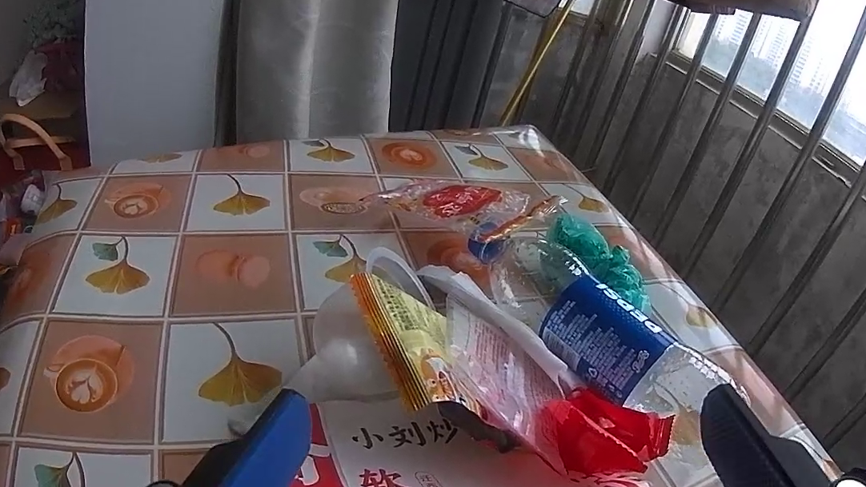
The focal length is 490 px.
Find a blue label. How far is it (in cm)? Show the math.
Position in the image: (600, 336)
Opposite edges: (555, 302), (647, 372)
Size in the image = √((647 - 555)² + (372 - 302)²) = 116 px
True size ≈ 7.6 cm
Distance from the camera = focal length × true size / size in the image = 490 × 7.6 / 116 = 32.1 cm
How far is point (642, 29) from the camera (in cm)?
142.5
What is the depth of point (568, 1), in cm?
129.7
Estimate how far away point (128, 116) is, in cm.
69.5
